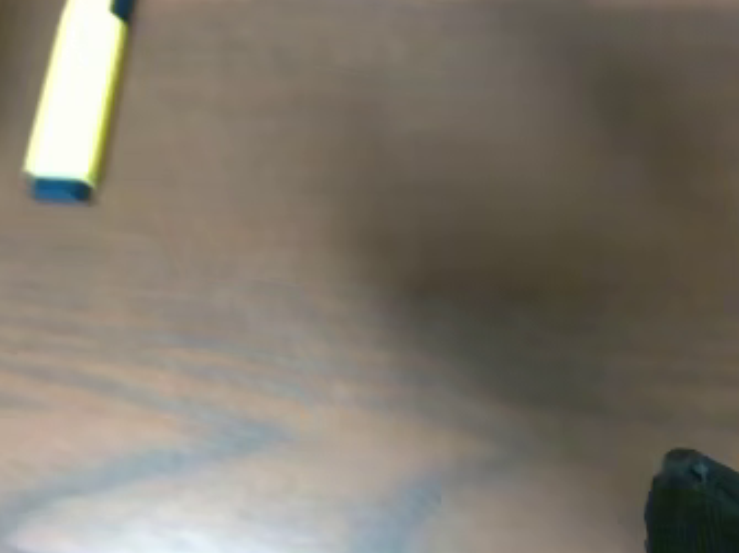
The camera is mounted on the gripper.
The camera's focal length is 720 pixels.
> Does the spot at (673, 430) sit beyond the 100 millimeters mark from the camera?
yep
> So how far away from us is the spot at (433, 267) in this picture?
approximately 269 millimeters
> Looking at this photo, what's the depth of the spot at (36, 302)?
approximately 268 millimeters
